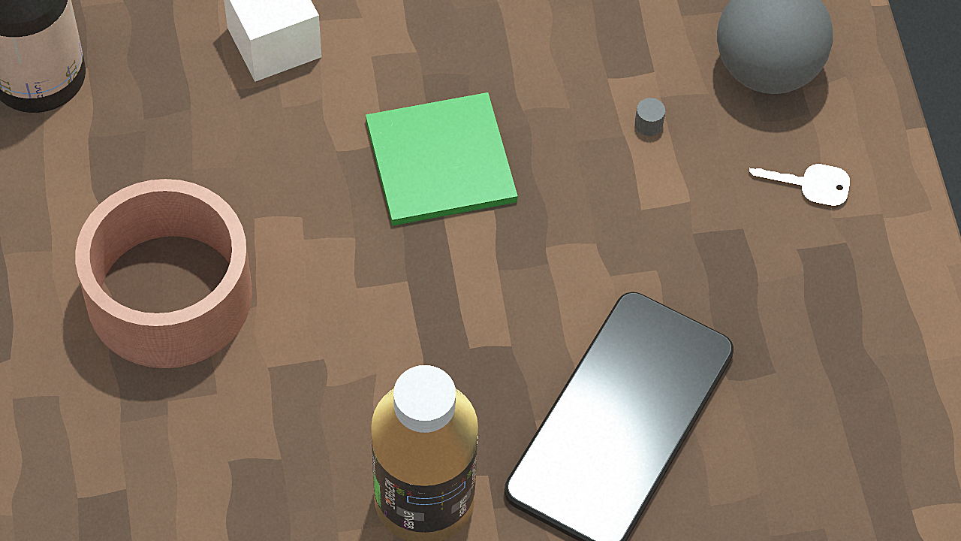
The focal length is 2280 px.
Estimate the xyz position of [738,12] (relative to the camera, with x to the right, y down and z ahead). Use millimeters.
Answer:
(147, -147, 1300)

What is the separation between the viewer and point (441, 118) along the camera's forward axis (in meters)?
1.320

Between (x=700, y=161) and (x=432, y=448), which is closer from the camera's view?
(x=432, y=448)

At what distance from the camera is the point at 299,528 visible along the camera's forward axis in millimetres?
1197

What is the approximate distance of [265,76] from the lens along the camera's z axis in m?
1.337

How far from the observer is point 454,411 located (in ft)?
3.659

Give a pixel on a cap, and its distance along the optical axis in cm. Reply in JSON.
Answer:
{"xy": [649, 116], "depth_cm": 131.3}

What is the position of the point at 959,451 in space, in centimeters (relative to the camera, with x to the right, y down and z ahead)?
(25.7, 9.8, 122.8)

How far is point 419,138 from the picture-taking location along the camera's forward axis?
4.306 feet

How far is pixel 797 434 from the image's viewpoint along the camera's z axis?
1231 millimetres

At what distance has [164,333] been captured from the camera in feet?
3.964

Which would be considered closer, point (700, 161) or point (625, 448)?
point (625, 448)

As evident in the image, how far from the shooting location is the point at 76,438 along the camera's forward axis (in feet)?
4.003

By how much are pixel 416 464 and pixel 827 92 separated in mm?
382

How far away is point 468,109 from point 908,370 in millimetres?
293

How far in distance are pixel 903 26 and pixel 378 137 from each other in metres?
1.331

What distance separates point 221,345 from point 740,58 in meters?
0.336

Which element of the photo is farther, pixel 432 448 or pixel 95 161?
pixel 95 161
